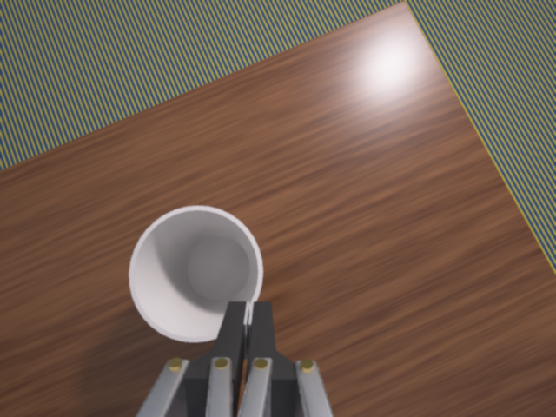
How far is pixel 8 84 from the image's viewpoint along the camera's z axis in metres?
1.041

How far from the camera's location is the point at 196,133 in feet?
1.045

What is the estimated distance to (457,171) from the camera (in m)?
0.309

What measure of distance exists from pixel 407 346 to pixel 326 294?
0.262ft

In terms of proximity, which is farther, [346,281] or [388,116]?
[388,116]

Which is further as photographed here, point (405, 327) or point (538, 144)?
point (538, 144)

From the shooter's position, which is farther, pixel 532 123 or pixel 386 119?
pixel 532 123

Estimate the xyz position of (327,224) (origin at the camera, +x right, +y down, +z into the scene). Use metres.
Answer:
(0.044, 0.014, 0.305)

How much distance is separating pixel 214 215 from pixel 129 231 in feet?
0.379

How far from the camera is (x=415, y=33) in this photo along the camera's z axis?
12.93 inches

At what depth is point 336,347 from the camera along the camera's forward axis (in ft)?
0.951

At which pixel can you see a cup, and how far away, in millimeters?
(194, 272), 297 millimeters

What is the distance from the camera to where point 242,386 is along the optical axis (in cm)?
28.7

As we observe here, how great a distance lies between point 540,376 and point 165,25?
119.1 centimetres

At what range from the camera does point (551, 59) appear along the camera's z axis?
1.019 metres

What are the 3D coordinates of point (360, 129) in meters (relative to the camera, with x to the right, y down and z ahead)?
(0.076, -0.074, 0.316)

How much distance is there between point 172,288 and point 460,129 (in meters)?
0.288

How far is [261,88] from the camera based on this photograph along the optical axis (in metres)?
0.324
